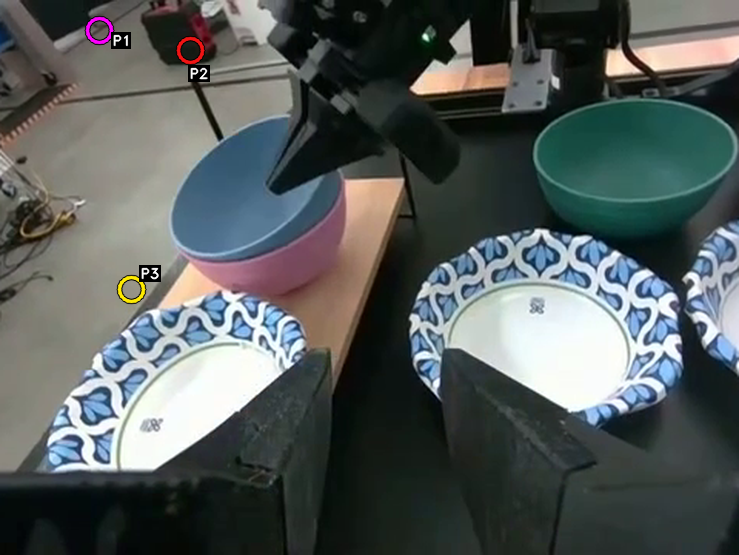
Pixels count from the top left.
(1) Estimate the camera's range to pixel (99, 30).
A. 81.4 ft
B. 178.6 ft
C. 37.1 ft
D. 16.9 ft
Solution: D.
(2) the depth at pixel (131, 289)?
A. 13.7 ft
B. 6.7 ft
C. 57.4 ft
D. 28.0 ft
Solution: B.
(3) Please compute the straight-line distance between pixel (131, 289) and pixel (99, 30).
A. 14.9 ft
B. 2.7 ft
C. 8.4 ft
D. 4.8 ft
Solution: A.
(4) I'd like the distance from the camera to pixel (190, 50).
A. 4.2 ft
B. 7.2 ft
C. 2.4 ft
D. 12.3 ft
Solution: D.
